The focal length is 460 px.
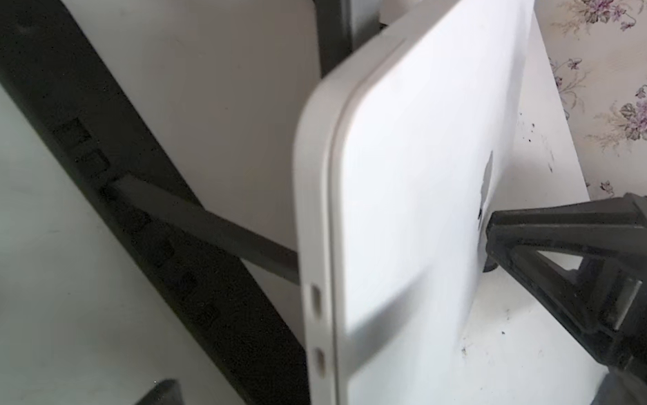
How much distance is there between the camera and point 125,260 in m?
0.173

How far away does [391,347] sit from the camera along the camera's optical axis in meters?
0.121

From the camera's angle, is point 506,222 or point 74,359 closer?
point 74,359

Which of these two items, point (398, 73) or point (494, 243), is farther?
point (494, 243)

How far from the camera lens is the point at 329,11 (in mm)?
85

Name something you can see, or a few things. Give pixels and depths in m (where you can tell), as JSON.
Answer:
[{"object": "laptop lid", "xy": [426, 155]}, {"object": "black folding stand", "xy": [89, 171], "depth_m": 0.165}]

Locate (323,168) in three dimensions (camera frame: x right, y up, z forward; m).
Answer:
(0.000, 0.005, 0.068)

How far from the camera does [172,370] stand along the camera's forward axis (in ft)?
0.578

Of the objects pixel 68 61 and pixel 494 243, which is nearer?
pixel 68 61

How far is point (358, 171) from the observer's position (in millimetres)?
73

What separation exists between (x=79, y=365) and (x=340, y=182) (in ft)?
0.405

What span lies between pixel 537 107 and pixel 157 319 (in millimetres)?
553

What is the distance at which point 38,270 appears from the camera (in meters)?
0.155

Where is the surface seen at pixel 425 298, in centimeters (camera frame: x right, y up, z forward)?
(3.4, -2.8, 15.0)

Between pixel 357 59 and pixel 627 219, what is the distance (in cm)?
21.2

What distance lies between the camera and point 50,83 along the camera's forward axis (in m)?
0.161

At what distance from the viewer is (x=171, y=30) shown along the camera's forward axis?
20.3 cm
